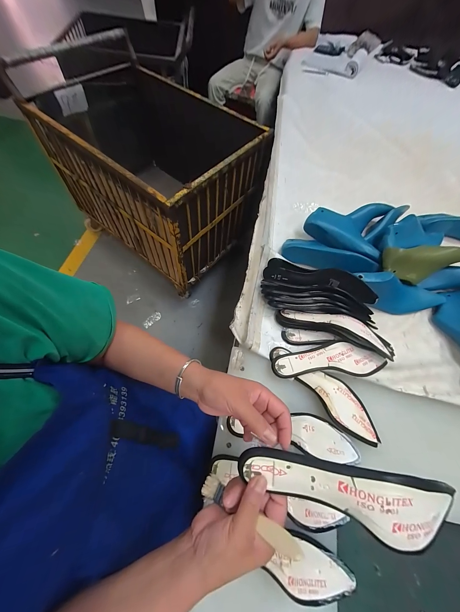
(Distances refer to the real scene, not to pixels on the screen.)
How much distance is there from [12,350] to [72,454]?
122 mm

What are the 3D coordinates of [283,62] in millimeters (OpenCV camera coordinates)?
(384, -1779, 1661)

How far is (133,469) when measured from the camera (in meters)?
0.334

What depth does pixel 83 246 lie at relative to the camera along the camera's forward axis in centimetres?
181.7

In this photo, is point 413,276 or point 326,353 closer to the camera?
point 326,353

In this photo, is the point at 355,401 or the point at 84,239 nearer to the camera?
the point at 355,401

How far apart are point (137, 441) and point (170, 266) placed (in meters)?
1.028

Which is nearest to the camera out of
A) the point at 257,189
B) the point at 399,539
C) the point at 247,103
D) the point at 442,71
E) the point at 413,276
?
the point at 399,539

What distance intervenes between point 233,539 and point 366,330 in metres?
0.469

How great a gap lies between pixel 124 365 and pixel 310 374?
38.5 cm

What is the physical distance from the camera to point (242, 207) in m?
1.322

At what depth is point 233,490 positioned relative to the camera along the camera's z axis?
0.854 ft

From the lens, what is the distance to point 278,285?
0.569 metres

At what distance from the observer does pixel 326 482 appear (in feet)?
0.794

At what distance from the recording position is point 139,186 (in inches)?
33.76

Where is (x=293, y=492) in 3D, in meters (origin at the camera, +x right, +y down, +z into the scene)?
(0.073, 0.217, 0.253)

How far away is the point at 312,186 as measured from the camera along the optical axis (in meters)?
0.937

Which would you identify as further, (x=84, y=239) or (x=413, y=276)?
(x=84, y=239)

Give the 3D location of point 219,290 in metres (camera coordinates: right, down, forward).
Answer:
(-0.077, -0.103, 1.537)

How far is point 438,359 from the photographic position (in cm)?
56.3

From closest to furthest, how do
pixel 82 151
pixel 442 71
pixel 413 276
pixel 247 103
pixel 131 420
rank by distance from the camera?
pixel 131 420 < pixel 413 276 < pixel 82 151 < pixel 442 71 < pixel 247 103

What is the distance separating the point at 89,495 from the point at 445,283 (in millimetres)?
894

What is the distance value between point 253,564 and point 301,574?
8.73 inches
